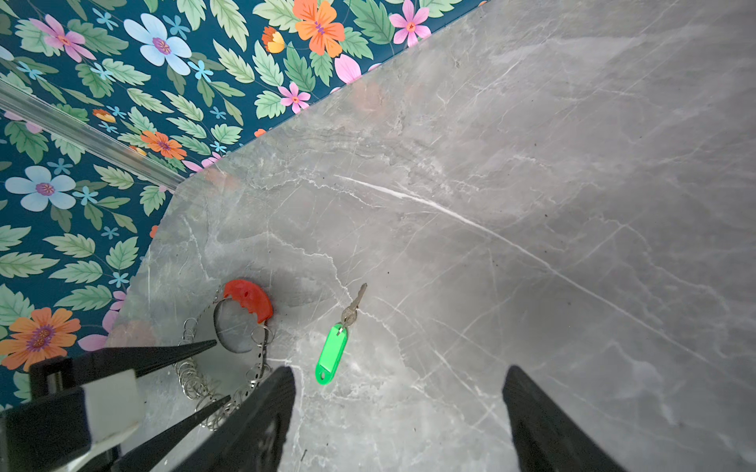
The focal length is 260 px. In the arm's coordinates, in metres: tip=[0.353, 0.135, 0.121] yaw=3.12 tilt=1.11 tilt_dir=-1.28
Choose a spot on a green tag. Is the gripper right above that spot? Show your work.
Green tag: pixel (334, 346)
Going straight down, the gripper lands at: (479, 388)
Offset right in the picture ≈ -0.123 m
Offset up in the picture ≈ 0.032 m
Picture right, in the arm's axes = (cos(yaw), sin(yaw)) = (cos(3.12), sin(3.12)) = (-1.000, 0.022)
Picture up, in the arm's axes = (-sin(yaw), cos(yaw)) = (-0.022, -1.000)
Move = offset right × picture right + offset up × picture up = -0.123 × (-1.000, 0.022) + 0.032 × (-0.022, -1.000) = (0.122, -0.035) m
Target = tip + move = (0.353, 0.135) + (0.122, -0.035) = (0.475, 0.100) m
Length of the move = √(0.122² + (-0.035)²) = 0.127 m
Lined up (within 0.02 m)? 0.127 ≥ 0.02, so no
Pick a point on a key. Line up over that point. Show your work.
Key: pixel (350, 312)
Going straight down, the gripper lands at: (479, 388)
Offset right in the picture ≈ -0.108 m
Offset up in the picture ≈ 0.060 m
Picture right, in the arm's axes = (cos(yaw), sin(yaw)) = (cos(3.12), sin(3.12)) = (-1.000, 0.022)
Picture up, in the arm's axes = (-sin(yaw), cos(yaw)) = (-0.022, -1.000)
Move = offset right × picture right + offset up × picture up = -0.108 × (-1.000, 0.022) + 0.060 × (-0.022, -1.000) = (0.107, -0.062) m
Target = tip + move = (0.353, 0.135) + (0.107, -0.062) = (0.460, 0.073) m
Length of the move = √(0.107² + (-0.062)²) = 0.124 m
Lined up already (within 0.02 m)? 0.124 ≥ 0.02, so no
